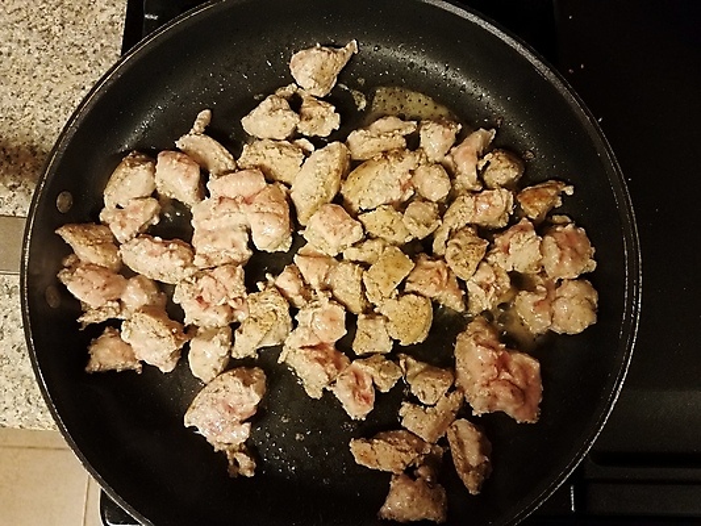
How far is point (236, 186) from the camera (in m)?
0.294
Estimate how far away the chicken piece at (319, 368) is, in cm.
28.5
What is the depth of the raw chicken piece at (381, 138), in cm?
31.1
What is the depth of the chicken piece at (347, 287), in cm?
29.1
